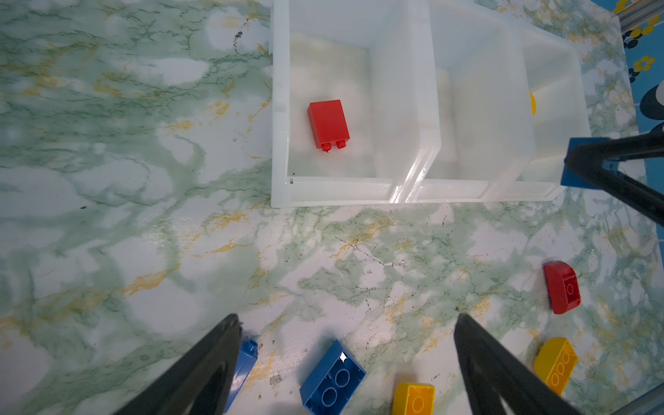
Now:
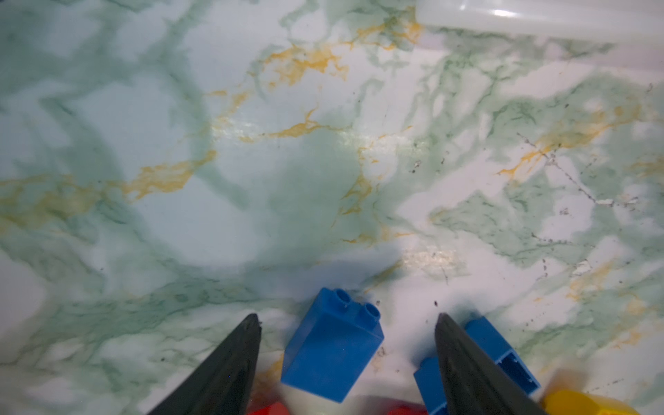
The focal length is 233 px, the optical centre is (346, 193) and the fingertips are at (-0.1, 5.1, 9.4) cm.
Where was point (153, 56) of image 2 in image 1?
[154, 223]
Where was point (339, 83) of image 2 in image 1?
[246, 225]
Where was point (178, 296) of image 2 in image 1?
[143, 357]
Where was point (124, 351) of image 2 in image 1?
[93, 408]
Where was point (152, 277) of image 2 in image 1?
[127, 345]
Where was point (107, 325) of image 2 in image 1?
[86, 387]
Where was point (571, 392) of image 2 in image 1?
[400, 384]
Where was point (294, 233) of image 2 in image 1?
[221, 304]
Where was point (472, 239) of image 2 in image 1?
[324, 293]
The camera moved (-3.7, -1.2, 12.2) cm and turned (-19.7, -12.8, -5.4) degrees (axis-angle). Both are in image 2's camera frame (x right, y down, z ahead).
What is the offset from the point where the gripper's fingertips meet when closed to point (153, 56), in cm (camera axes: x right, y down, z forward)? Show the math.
Same point in image 1: (154, 223)
Lens distortion: small
Corrected for the turn = (154, 223) rotated by (19.7, 12.8, 5.4) degrees = (227, 129)
Shift in x = 227 − 153 = 74 px
Pixels from centre = 227 − 346 = -119 px
Depth = (focal length × move right − pixels from centre × move ahead) / shift = (233 × (-3.7) − (-119) × 12.2) / 74 = (-862.1 − (-1451.8)) / 74 = 589.7 / 74 = 8.0 cm
Right of the camera ≈ -6.7 cm
Down from the camera ≈ -4.4 cm
Offset = (right, down, depth) − fingertips = (-6.7, -4.4, 8.0) − (-0.1, 5.1, 9.4) = (-6.6, -9.5, -1.4) cm
Would the fingertips close on that exact spot? no
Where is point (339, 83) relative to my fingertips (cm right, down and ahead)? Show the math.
Same point in image 1: (246, 225)
Lens distortion: small, but non-square pixels can throw off triangulation
Estimated depth ≈ 9.2 cm
Right of the camera ≈ -0.3 cm
Down from the camera ≈ -4.1 cm
Offset = (right, down, depth) − fingertips = (-0.3, -4.1, 9.2) − (-0.1, 5.1, 9.4) = (-0.2, -9.2, -0.2) cm
Would the fingertips close on that exact spot? no
